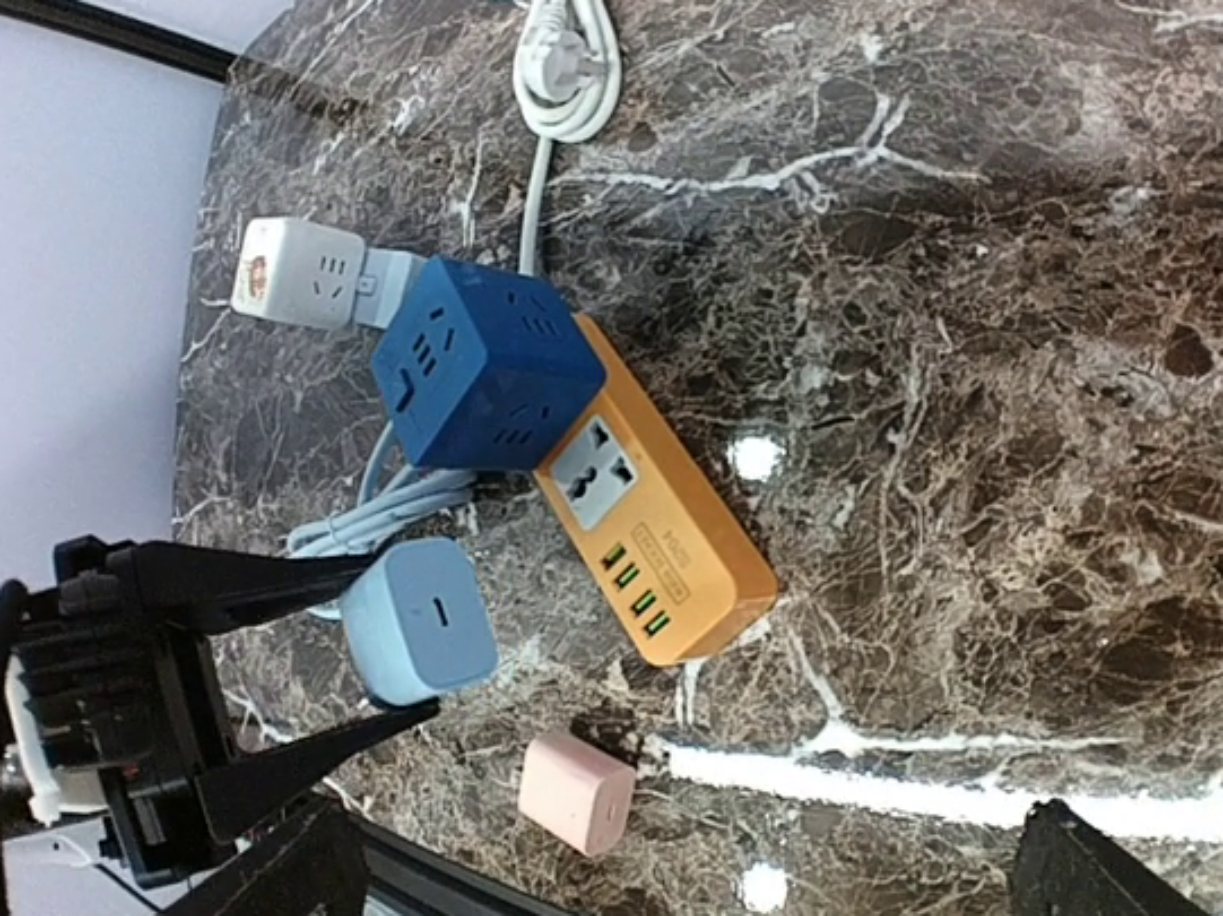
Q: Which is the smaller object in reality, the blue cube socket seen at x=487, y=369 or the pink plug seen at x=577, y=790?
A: the pink plug
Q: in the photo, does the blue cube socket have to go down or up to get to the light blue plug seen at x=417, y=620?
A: down
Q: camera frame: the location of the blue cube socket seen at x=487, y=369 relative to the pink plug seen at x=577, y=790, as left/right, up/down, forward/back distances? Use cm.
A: left by 2.0 cm / up by 16.6 cm / back by 5.1 cm
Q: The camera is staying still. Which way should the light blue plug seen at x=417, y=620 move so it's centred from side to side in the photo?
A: right
